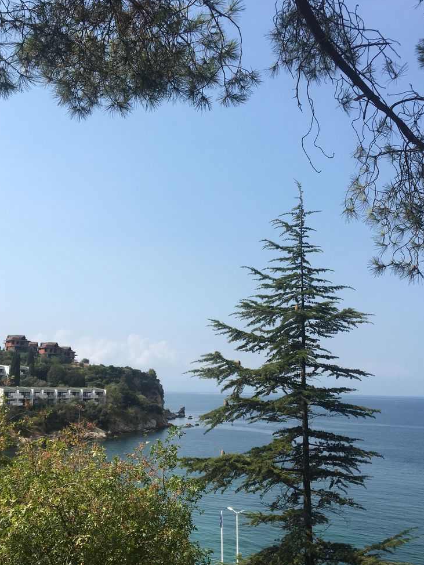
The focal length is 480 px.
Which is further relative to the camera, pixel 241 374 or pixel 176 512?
pixel 241 374

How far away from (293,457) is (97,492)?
18.9 ft

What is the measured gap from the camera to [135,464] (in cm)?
597

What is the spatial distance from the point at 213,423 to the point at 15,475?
4731mm

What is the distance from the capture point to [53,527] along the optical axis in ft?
12.7

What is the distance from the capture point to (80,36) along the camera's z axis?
402 centimetres

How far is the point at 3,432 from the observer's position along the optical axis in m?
6.53

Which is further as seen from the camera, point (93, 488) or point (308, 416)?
point (308, 416)

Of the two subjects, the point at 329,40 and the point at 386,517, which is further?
the point at 386,517

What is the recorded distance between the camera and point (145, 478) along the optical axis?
229 inches

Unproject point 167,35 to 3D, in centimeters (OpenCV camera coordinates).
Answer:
(-38, -212, 409)

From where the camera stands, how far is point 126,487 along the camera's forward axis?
5.23 metres

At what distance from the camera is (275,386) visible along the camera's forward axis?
9801 mm

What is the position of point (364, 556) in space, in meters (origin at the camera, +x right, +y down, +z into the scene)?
(2.68, 4.81, 8.28)

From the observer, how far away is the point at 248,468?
8.63 meters

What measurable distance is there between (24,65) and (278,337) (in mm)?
7591

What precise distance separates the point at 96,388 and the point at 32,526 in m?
61.7

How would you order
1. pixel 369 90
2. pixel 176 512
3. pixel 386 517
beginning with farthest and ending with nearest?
pixel 386 517
pixel 176 512
pixel 369 90

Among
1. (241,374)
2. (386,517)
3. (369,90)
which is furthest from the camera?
(386,517)

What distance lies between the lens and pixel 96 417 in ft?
174

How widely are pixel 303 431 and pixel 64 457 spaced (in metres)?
5.05

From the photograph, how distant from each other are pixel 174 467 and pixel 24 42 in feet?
16.6

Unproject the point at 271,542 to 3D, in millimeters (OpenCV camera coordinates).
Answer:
(2854, 12502, 22732)
